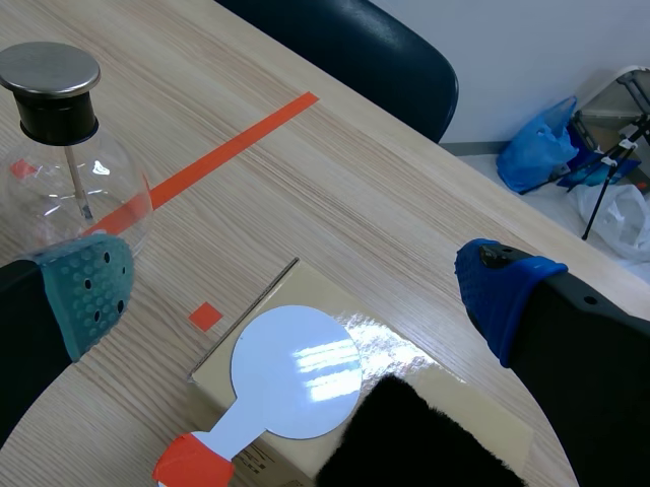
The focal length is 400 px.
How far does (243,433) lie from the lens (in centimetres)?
18.3

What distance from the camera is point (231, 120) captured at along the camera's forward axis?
18.03 inches

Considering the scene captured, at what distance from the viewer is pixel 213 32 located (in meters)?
0.56

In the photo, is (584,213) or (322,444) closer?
(322,444)

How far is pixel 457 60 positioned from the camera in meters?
1.32

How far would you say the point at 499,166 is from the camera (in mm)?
1747

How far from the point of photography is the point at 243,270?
35.0 cm

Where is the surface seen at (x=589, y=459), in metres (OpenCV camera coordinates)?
(0.047, 0.040, 0.071)

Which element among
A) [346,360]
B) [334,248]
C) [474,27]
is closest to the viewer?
[346,360]

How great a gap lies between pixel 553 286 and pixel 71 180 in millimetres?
271

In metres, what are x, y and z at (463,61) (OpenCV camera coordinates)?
(0.448, -0.607, 1.329)

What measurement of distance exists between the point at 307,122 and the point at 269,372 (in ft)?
1.19

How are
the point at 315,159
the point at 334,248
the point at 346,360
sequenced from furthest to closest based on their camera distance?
the point at 315,159 → the point at 334,248 → the point at 346,360

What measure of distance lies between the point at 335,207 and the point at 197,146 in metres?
0.16

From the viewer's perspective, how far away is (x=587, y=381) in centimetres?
7.2

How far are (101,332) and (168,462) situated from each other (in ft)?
0.34

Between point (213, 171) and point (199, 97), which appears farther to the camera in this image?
point (199, 97)

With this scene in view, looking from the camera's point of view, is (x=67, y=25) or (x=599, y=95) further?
(x=599, y=95)

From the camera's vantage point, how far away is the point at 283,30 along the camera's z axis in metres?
0.60

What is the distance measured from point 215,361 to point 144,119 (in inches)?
12.84

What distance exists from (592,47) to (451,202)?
1465mm

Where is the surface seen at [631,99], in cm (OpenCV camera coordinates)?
(131.0, -61.6, 170.6)

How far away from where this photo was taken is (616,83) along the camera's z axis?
63.44 inches
